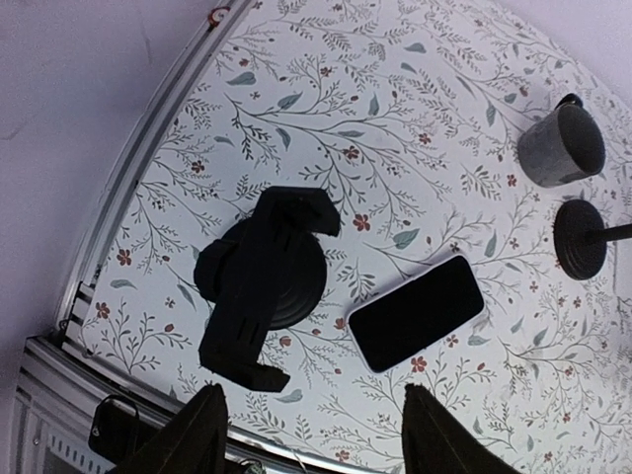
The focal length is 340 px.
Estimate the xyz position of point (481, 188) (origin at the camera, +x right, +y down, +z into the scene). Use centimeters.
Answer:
(19.9, -5.2, 36.2)

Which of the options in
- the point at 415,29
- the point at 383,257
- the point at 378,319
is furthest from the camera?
the point at 415,29

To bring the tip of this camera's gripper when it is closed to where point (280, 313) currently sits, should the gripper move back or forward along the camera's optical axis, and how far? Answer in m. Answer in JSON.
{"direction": "forward", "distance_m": 0.219}

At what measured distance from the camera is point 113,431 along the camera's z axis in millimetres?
280

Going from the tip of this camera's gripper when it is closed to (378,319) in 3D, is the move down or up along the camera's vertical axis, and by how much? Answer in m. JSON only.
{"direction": "down", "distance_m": 0.033}

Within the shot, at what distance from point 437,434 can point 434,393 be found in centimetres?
31.0

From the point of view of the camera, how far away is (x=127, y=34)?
0.274m

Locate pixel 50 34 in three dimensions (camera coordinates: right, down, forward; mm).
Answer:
(-212, -160, 181)

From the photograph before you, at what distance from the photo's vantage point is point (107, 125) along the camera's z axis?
0.317 metres

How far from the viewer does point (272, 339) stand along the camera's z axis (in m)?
0.319

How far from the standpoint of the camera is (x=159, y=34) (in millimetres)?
326

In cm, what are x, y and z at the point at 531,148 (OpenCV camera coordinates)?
(26.6, -10.2, 34.2)

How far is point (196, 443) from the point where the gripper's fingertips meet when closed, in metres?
0.039

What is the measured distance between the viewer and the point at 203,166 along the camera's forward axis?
0.336m

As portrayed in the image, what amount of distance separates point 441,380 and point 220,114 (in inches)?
15.01

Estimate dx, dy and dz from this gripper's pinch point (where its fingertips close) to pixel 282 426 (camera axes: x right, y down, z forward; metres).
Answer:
(-0.031, 0.147, 0.213)

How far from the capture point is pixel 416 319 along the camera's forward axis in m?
0.322

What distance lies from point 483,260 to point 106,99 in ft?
1.493

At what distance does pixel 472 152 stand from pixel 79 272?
0.486 m

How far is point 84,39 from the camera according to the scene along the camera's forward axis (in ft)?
0.727

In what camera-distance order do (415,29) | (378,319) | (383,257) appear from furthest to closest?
(415,29) > (383,257) > (378,319)

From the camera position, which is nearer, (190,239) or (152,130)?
(190,239)

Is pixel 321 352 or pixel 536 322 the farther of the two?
pixel 536 322

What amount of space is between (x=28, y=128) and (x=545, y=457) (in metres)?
0.714

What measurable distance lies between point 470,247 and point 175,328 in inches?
12.92

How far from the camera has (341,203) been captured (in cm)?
34.4
